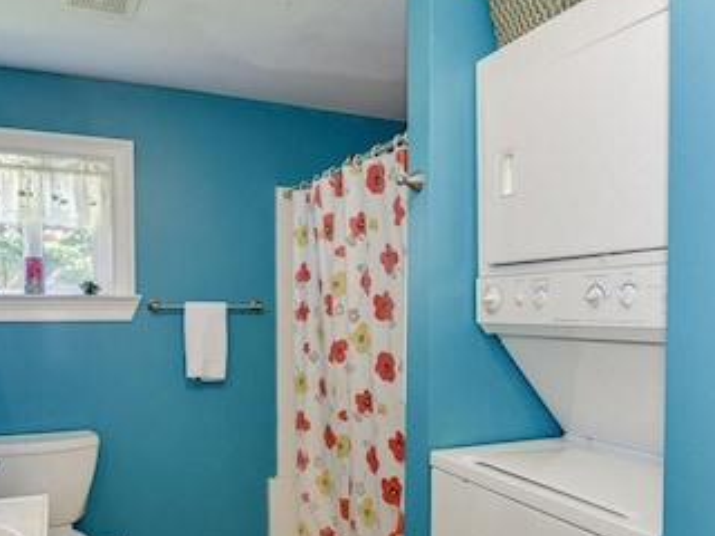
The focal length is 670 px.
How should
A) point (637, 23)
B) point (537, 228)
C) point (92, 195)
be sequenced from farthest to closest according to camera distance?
point (92, 195)
point (537, 228)
point (637, 23)

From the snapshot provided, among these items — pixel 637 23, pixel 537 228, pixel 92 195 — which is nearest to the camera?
pixel 637 23

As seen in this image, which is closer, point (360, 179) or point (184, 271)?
point (360, 179)

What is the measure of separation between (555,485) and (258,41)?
1923mm

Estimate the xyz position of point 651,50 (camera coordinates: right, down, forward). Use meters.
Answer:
(0.53, -0.39, 1.20)

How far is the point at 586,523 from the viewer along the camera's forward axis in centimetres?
115

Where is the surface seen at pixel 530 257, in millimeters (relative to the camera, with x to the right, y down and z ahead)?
(396, -20, 1514)

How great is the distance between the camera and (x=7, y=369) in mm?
2765

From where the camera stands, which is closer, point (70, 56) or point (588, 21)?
point (588, 21)

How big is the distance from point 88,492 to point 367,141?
6.86 ft

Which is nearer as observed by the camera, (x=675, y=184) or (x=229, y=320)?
(x=675, y=184)

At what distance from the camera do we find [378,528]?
241 cm

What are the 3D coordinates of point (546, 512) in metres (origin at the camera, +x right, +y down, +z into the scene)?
(0.36, 0.47, 1.23)

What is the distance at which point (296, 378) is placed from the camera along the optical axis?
319 cm

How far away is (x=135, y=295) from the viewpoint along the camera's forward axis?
9.69 feet

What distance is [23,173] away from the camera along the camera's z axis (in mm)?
2898

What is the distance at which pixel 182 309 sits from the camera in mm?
3049

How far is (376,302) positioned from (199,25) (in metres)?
1.15

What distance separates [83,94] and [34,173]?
15.5 inches

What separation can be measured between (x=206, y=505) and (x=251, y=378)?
0.62 m

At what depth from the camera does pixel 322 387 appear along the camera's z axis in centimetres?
291

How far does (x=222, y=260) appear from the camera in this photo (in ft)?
10.3

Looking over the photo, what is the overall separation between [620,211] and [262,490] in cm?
244
